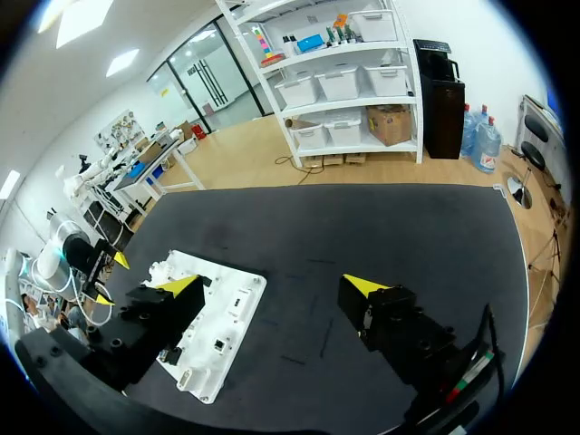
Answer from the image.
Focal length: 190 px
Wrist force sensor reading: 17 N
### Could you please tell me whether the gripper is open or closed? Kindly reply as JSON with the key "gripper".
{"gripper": "open"}

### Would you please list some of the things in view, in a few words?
Dark table, shelves, white bins, cardboard box, water bottles, robot arm

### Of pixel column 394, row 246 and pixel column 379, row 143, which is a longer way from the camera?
pixel column 379, row 143

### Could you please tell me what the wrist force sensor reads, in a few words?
17 N

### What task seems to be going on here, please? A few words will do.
Handling a part on a table

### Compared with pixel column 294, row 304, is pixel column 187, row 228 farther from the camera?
yes

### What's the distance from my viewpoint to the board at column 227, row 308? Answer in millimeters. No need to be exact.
261

